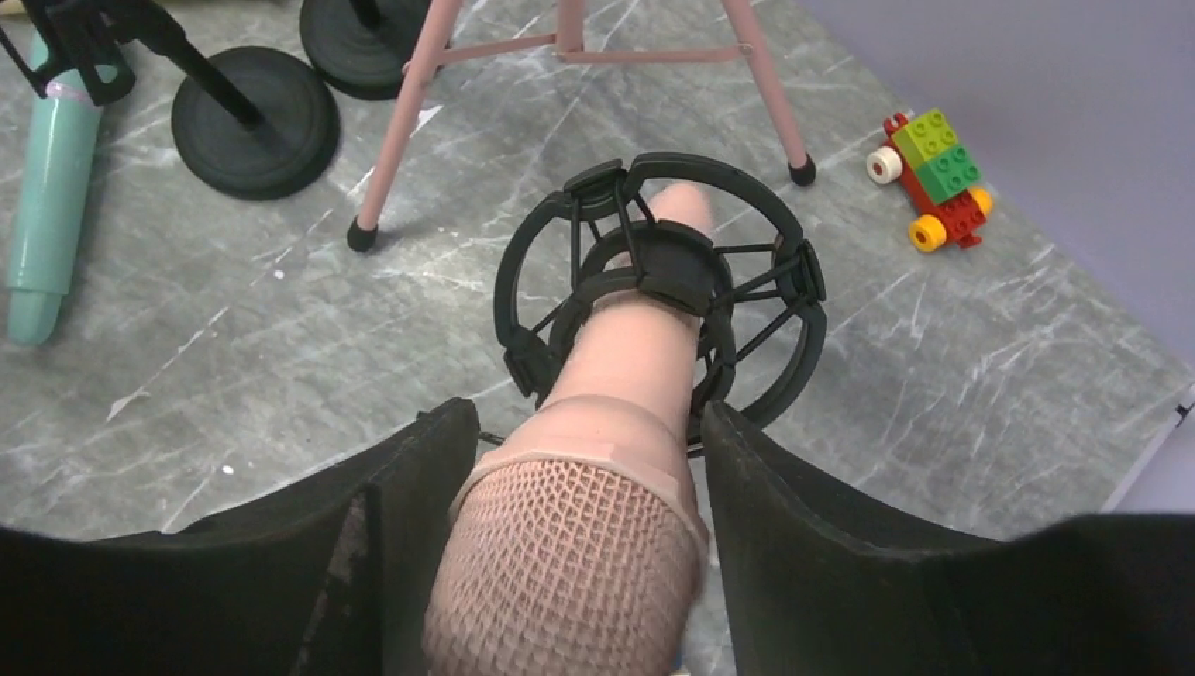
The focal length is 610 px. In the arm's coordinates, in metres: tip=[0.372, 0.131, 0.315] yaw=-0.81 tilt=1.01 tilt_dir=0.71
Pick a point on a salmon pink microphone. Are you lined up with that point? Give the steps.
Salmon pink microphone: at (606, 480)
Going straight down, the gripper lands at: (585, 411)
Error right in the picture ≈ 0.002 m
Error up in the picture ≈ -0.013 m
Picture right, in the arm's axes = (cos(yaw), sin(yaw)) = (cos(-0.81), sin(-0.81)) = (0.689, -0.724)
Picture up, in the arm's axes = (-sin(yaw), cos(yaw)) = (0.724, 0.689)
Move = error right * picture right + error up * picture up = 0.002 * (0.689, -0.724) + (-0.013) * (0.724, 0.689) = (-0.008, -0.010) m
New position = tip + move = (0.372, 0.131) + (-0.008, -0.010) = (0.364, 0.121) m
Length of the move = sqrt((-0.008)^2 + (-0.010)^2) = 0.013 m
Lined up (within 0.02 m)? 0.013 < 0.02, so yes
